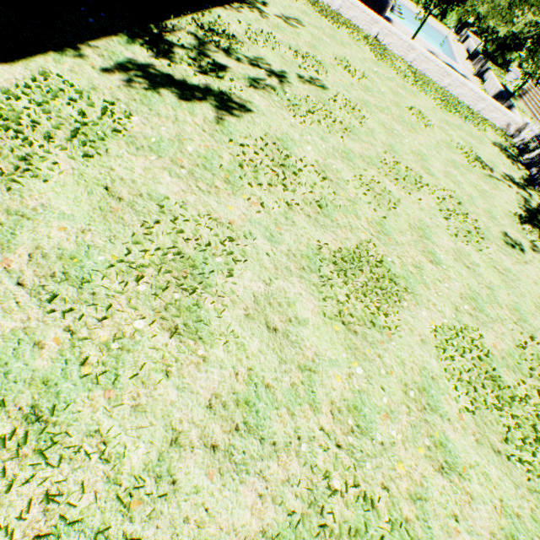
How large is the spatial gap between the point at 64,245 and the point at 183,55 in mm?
5688

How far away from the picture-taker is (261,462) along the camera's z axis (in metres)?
2.88

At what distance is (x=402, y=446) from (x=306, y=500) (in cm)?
156

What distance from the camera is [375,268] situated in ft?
17.1

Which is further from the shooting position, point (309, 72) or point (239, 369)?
point (309, 72)

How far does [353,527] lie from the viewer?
290cm

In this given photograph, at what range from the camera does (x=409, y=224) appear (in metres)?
6.55

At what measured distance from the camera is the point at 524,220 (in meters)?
9.75

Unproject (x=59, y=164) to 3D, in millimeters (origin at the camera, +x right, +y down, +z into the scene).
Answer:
(-2893, -1455, 3711)

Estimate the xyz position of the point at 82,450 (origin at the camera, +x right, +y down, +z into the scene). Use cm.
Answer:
(-166, 160, 239)

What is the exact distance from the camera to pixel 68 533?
2.13 m

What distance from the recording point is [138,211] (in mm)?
3830

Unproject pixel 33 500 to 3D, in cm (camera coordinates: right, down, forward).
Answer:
(-188, 183, 214)

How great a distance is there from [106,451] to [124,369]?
2.33ft

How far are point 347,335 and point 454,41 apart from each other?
142 ft

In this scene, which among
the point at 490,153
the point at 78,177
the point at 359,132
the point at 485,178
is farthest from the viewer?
the point at 490,153

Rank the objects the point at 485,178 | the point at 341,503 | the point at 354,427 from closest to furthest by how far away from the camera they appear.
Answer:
the point at 341,503
the point at 354,427
the point at 485,178

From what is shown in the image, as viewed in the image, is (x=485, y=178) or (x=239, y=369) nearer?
(x=239, y=369)

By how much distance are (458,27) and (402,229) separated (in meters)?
46.6

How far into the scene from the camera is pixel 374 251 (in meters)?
5.47

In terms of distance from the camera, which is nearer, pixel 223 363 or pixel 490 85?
pixel 223 363

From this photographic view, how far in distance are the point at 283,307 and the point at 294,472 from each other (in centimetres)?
195

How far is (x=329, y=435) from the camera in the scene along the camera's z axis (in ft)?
10.6
